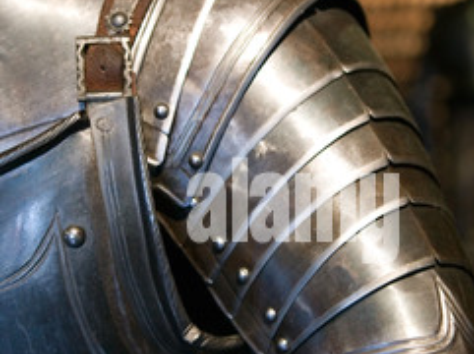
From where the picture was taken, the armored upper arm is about 1.3 m away.
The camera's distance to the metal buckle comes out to 1.3 m.
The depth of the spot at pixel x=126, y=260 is 1.3 m.
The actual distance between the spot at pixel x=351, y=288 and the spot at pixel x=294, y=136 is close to 0.1 m.
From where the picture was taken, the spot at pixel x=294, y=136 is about 1.3 m away.
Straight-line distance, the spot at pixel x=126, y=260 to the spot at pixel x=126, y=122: 0.1 m.
